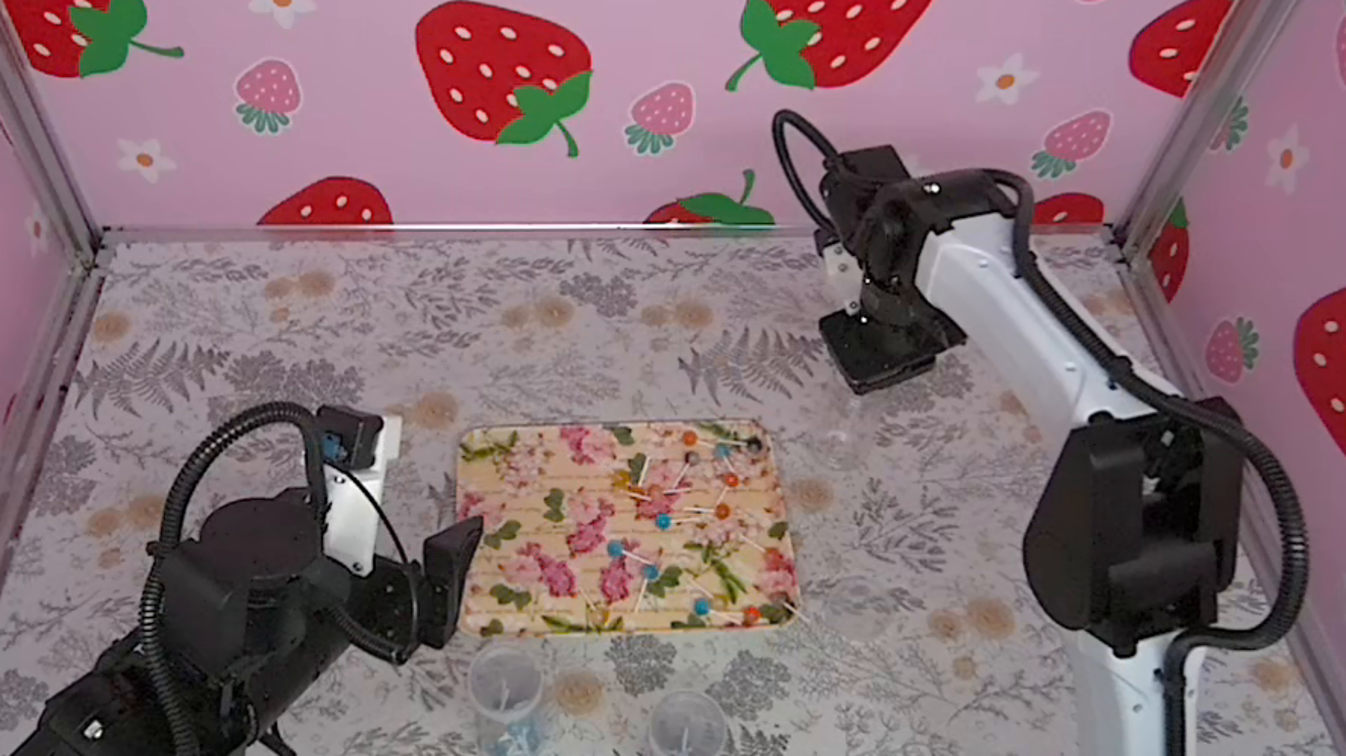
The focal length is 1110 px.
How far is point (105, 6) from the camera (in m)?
1.057
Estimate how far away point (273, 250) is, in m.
1.233
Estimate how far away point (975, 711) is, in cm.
90.0
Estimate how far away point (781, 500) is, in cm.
101.3
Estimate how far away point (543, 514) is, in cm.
101.1
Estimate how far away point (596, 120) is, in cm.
116.6
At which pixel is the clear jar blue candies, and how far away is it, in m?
(511, 709), 0.794 m
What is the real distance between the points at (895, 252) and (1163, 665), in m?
0.296
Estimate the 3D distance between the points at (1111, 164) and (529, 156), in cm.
63.6
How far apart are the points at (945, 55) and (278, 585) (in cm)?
88.2
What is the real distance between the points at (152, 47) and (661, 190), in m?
0.551
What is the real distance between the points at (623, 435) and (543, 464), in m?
0.082
